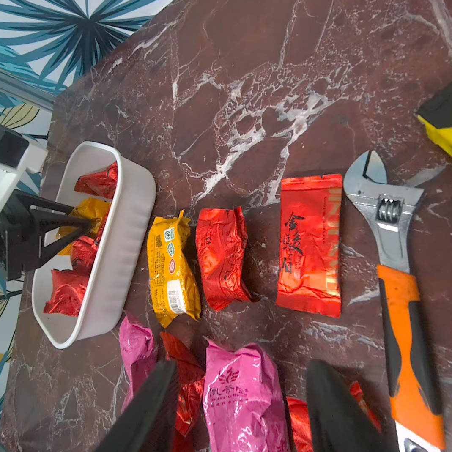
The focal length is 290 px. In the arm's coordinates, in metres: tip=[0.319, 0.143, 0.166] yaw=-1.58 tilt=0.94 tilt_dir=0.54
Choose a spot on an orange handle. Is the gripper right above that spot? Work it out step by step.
Orange handle: pixel (412, 385)
Where the gripper would land: (360, 336)
Error right in the picture ≈ 0.031 m
Error up in the picture ≈ -0.025 m
Picture right, in the arm's axes = (cos(yaw), sin(yaw)) = (cos(-1.58), sin(-1.58)) = (-0.009, -1.000)
Picture up, in the arm's axes = (-sin(yaw), cos(yaw)) = (1.000, -0.009)
Move = error right × picture right + error up × picture up = 0.031 × (-0.009, -1.000) + (-0.025) × (1.000, -0.009) = (-0.025, -0.031) m
Target = tip + move = (0.319, 0.143) + (-0.025, -0.031) = (0.294, 0.112) m
Length of the move = √((-0.025)² + (-0.031)²) = 0.040 m
Lined up (within 0.02 m)? 0.040 ≥ 0.02, so no
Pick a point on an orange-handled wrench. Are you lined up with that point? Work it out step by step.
Orange-handled wrench: pixel (383, 202)
Where the gripper would land: (360, 336)
Error right in the picture ≈ 0.030 m
Error up in the picture ≈ 0.090 m
Picture right, in the arm's axes = (cos(yaw), sin(yaw)) = (cos(-1.58), sin(-1.58)) = (-0.009, -1.000)
Picture up, in the arm's axes = (-sin(yaw), cos(yaw)) = (1.000, -0.009)
Move = error right × picture right + error up × picture up = 0.030 × (-0.009, -1.000) + 0.090 × (1.000, -0.009) = (0.090, -0.031) m
Target = tip + move = (0.319, 0.143) + (0.090, -0.031) = (0.409, 0.112) m
Length of the move = √(0.090² + (-0.031)²) = 0.095 m
Lined up (within 0.02 m)? 0.095 ≥ 0.02, so no
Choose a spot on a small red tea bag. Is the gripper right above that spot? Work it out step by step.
Small red tea bag: pixel (70, 281)
Where the gripper would land: (360, 336)
Error right in the picture ≈ -0.360 m
Error up in the picture ≈ 0.048 m
Picture right, in the arm's axes = (cos(yaw), sin(yaw)) = (cos(-1.58), sin(-1.58)) = (-0.009, -1.000)
Picture up, in the arm's axes = (-sin(yaw), cos(yaw)) = (1.000, -0.009)
Move = error right × picture right + error up × picture up = -0.360 × (-0.009, -1.000) + 0.048 × (1.000, -0.009) = (0.051, 0.360) m
Target = tip + move = (0.319, 0.143) + (0.051, 0.360) = (0.370, 0.503) m
Length of the move = √(0.051² + 0.360²) = 0.364 m
Lined up (within 0.02 m)? 0.364 ≥ 0.02, so no
